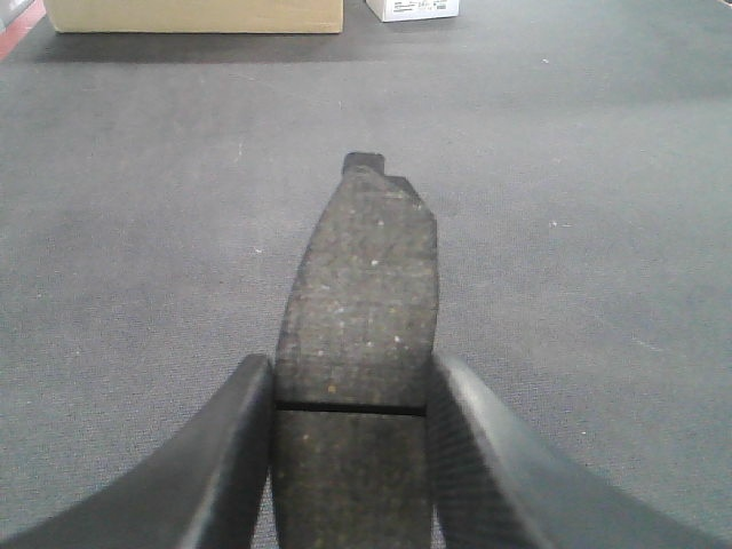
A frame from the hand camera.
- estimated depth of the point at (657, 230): 525 mm
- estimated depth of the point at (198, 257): 483 mm
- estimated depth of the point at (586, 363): 404 mm
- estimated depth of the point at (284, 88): 751 mm
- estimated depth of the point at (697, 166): 614 mm
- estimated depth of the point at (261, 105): 713 mm
